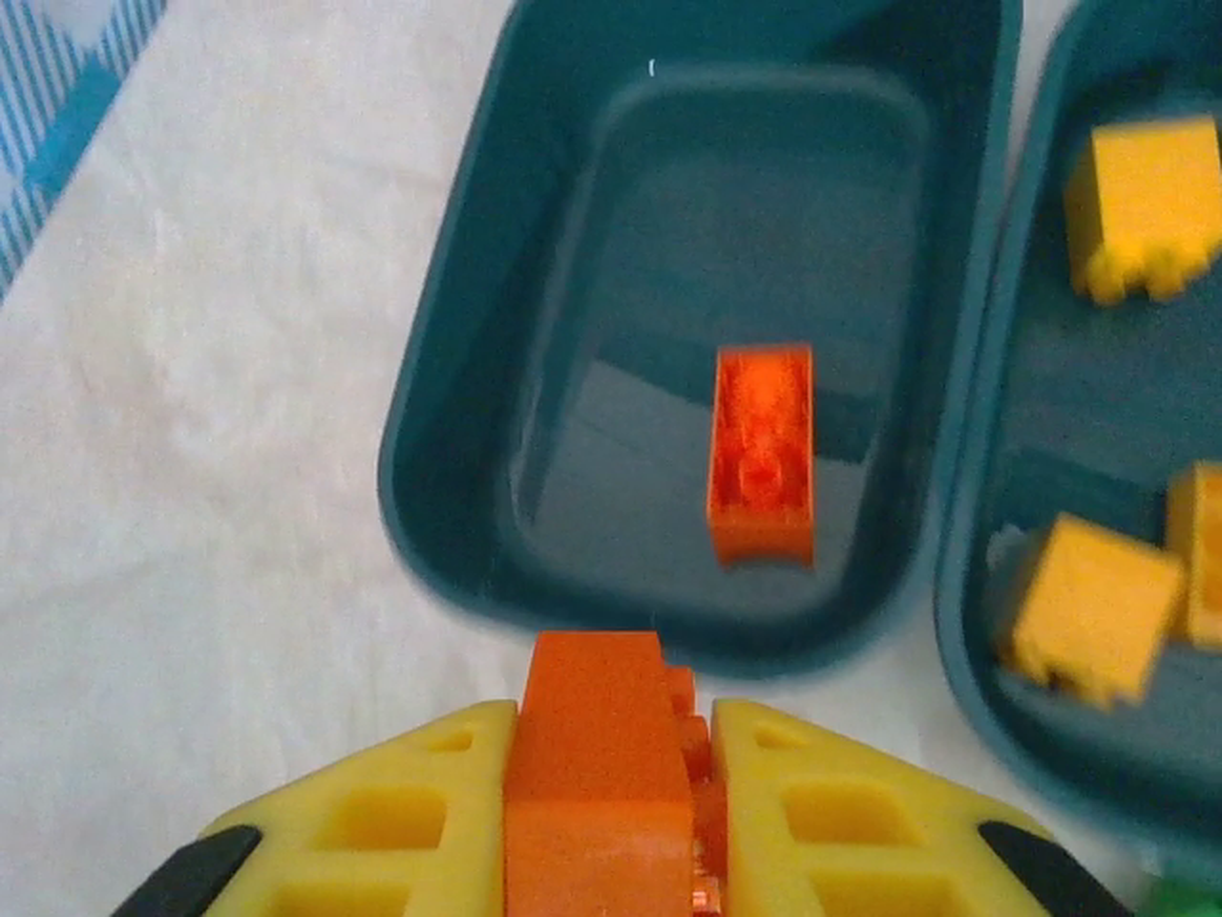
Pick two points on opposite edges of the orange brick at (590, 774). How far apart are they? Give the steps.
Physical size ≈ 1.7 cm
Opposite edges: (505, 774), (688, 774)
Apparent size = 688 - 505 = 183 px
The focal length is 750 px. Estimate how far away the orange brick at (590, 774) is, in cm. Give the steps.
Distance = focal length × physical size / apparent size = 750 × 1.7 / 183 = 7.0 cm
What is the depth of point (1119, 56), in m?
0.226
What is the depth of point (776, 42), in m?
0.283
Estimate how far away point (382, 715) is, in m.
0.286
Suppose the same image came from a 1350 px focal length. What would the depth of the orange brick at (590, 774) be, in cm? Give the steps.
Distance = focal length × physical size / apparent size = 1350 × 1.7 / 183 = 12.5 cm
